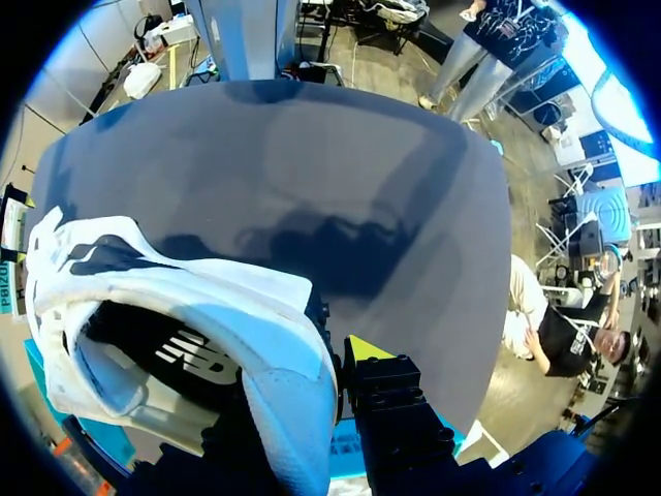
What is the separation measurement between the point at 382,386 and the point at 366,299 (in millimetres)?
268

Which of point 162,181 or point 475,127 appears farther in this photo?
point 475,127

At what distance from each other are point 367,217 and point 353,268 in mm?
83

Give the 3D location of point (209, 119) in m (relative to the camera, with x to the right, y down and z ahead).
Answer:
(-0.218, -0.243, 0.299)

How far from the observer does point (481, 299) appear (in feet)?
1.270

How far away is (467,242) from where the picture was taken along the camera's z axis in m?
0.381

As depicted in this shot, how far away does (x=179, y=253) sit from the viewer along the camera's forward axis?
287 millimetres

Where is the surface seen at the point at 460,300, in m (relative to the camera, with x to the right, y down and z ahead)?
(0.262, 0.094, 0.374)

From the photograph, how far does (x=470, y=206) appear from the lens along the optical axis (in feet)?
1.270

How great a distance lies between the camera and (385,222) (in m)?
0.348

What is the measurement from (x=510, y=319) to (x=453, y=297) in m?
0.781

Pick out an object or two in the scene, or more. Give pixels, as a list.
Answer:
- dark insole (177, 357)

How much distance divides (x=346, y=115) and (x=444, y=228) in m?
0.280

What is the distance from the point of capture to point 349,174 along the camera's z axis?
1.116 feet

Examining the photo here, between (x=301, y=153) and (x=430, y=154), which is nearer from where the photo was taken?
(x=301, y=153)

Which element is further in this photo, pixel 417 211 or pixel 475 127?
pixel 475 127

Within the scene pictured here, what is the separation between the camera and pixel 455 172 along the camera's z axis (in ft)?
1.258

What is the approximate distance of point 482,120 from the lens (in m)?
1.404
